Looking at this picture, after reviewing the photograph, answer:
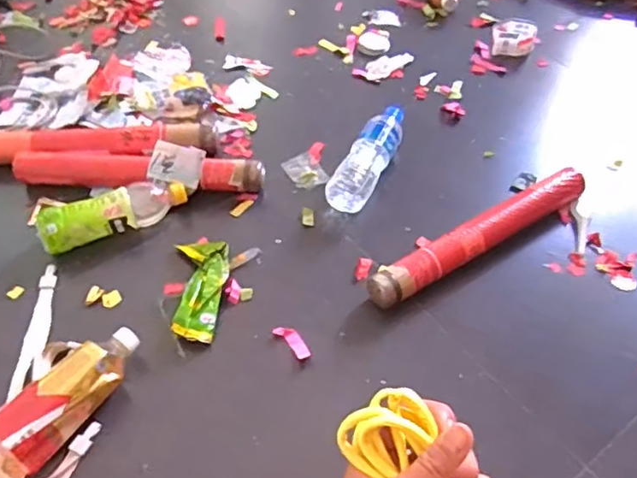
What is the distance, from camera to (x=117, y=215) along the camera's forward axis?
846mm

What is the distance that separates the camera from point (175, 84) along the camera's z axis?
103.5 centimetres

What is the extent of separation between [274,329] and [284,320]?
0.80 inches

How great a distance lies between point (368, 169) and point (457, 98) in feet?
0.901

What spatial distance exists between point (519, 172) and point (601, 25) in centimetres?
45.2

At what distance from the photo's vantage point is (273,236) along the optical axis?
873 mm

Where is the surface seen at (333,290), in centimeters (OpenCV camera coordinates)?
(2.0, 6.9, 81.1)

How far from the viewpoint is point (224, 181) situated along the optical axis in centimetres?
90.0

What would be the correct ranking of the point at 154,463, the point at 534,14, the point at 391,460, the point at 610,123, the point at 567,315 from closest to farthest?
the point at 391,460 < the point at 154,463 < the point at 567,315 < the point at 610,123 < the point at 534,14

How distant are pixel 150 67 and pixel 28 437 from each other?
67.9 centimetres

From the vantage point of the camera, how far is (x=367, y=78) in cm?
108.7

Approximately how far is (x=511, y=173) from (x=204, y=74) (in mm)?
554

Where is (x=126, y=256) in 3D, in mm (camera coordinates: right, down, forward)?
(-270, 25, 862)

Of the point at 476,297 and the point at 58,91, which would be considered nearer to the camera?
the point at 476,297

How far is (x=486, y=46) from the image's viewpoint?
1.128 metres

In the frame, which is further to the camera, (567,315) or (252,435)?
(567,315)

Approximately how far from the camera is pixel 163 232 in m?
0.883

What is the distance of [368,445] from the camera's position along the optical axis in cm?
31.8

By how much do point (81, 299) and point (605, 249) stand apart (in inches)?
28.23

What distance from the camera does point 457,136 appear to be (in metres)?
1.006

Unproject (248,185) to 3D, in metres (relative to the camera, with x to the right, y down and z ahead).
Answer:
(-0.103, -0.079, 0.903)

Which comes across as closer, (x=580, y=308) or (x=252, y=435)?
(x=252, y=435)

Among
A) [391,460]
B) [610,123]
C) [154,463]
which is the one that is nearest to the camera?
[391,460]
